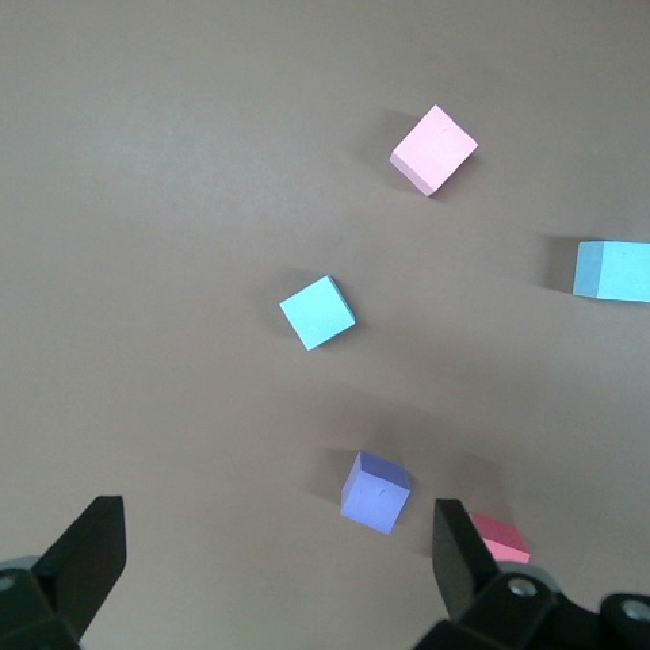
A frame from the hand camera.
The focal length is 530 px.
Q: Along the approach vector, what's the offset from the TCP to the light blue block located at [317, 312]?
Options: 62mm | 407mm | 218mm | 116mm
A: 407mm
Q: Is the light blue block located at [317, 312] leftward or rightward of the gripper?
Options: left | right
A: right
